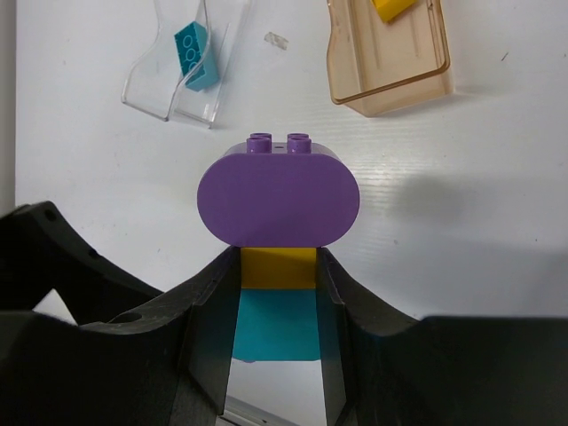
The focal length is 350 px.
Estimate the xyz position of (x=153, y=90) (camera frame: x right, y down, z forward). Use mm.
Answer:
(-175, -151, 436)

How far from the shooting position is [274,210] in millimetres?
133

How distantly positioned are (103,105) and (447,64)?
0.458 m

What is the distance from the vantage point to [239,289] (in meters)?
0.136

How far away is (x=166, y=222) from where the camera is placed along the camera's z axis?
0.429 m

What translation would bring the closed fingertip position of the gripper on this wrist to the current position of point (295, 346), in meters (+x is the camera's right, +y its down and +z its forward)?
(0.007, 0.041, 0.004)

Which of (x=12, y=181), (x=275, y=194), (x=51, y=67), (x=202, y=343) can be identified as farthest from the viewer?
(x=12, y=181)

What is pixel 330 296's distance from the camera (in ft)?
0.300

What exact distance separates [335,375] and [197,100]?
380 mm

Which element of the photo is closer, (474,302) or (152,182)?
(474,302)

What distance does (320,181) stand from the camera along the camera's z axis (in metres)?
0.130

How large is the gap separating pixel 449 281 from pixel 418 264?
2.6 centimetres

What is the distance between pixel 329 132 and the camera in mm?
321

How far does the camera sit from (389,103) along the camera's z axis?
0.271 meters

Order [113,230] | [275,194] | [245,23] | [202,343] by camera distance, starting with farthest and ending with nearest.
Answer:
[113,230] → [245,23] → [275,194] → [202,343]

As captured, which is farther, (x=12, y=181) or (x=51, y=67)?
(x=12, y=181)

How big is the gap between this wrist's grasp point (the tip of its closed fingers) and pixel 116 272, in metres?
0.113

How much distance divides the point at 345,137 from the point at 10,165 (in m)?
0.644

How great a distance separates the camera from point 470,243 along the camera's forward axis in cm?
26.5

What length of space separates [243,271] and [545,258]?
0.222 m

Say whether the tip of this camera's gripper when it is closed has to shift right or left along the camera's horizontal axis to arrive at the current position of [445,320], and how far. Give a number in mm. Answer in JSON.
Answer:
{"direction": "right", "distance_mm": 21}

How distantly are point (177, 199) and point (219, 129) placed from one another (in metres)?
0.101

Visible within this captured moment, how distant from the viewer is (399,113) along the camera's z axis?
290mm

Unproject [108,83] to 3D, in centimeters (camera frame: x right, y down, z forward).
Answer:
(-25.5, -17.6, 48.1)

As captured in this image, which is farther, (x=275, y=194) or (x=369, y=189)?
(x=369, y=189)

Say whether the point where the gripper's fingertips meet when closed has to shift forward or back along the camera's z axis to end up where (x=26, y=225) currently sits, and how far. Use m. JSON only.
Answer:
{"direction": "forward", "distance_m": 0.034}

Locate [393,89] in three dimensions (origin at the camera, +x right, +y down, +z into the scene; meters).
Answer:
(0.068, -0.081, 0.233)
